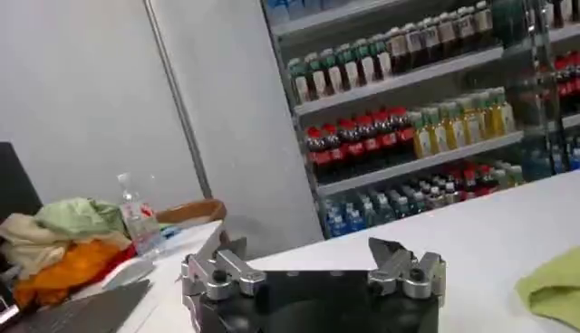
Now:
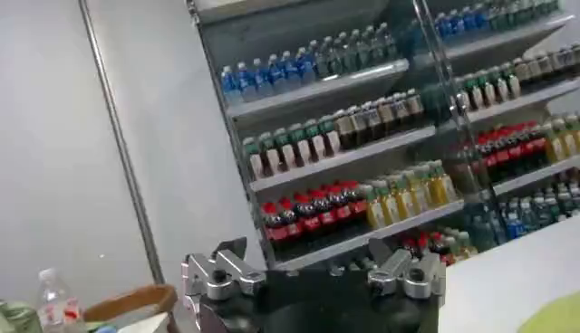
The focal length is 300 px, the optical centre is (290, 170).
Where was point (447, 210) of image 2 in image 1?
[501, 142]
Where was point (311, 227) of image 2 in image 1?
[354, 153]
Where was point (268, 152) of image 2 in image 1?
[314, 74]
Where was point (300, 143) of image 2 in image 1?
[348, 65]
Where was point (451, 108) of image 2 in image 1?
[530, 24]
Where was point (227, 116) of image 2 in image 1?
[272, 34]
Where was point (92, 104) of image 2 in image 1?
[138, 24]
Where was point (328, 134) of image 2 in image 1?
[379, 55]
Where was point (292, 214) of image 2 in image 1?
[336, 138]
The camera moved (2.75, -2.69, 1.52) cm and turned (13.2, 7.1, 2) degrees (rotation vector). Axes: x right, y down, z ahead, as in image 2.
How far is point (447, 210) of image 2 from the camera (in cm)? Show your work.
Match in image 1: (501, 142)
Lens distortion: small
Corrected for the turn = (501, 142) rotated by (-13.2, -7.1, -2) degrees = (450, 205)
Disparity in y = 205 - 210 = -5 px, too small to triangulate
Depth by eye ≈ 131.3 cm
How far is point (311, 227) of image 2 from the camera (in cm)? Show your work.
Match in image 1: (354, 153)
Lens distortion: small
Corrected for the turn = (354, 153) rotated by (-13.2, -7.1, -2) degrees = (317, 221)
Disparity in x = 317 - 311 = 6 px, too small to triangulate
Depth by eye ≈ 126.1 cm
